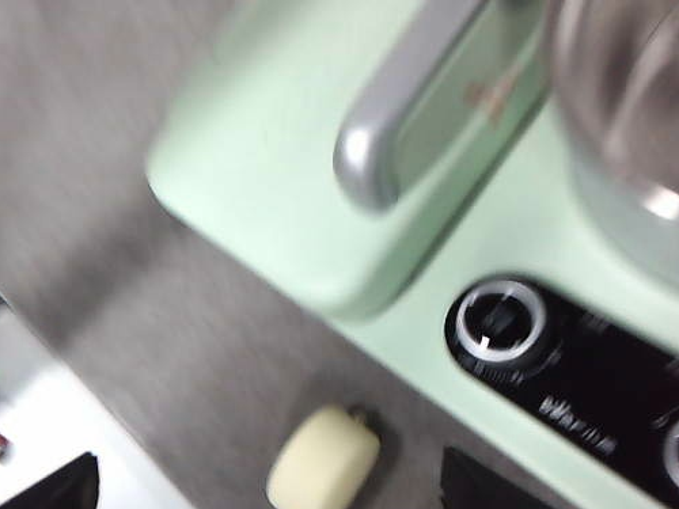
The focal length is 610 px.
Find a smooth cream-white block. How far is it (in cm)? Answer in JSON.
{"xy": [327, 458], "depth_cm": 30.2}
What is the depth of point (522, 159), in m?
0.274
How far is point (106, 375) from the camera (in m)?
0.442
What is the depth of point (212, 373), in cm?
39.7
